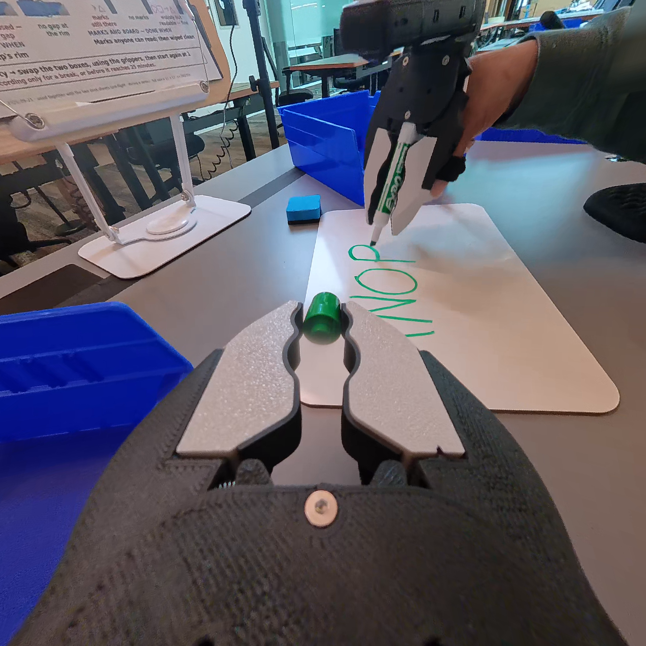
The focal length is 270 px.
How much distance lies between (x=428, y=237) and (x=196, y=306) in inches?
11.42

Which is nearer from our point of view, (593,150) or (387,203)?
(387,203)

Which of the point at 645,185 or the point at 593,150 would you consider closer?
the point at 645,185

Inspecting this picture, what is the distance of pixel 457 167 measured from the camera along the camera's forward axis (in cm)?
25.2

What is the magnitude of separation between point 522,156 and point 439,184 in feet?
1.30

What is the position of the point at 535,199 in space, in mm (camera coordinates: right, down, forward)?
(305, -179, 390)

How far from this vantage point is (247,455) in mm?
64

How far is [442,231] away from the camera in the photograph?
35.2 centimetres

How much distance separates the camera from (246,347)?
0.10 meters

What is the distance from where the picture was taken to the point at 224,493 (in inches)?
2.04

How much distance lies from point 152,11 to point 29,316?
0.39 m

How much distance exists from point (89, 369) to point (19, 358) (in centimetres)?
3.2

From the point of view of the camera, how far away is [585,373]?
0.650 ft

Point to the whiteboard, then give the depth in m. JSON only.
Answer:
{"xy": [489, 314], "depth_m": 0.246}

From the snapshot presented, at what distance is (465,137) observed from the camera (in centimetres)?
25.2

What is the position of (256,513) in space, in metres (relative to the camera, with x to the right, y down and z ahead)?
(-0.012, 0.034, 0.049)

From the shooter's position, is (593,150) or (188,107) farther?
(593,150)

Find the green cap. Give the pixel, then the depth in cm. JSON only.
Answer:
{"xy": [321, 316], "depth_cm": 12.2}

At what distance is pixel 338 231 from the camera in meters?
0.37
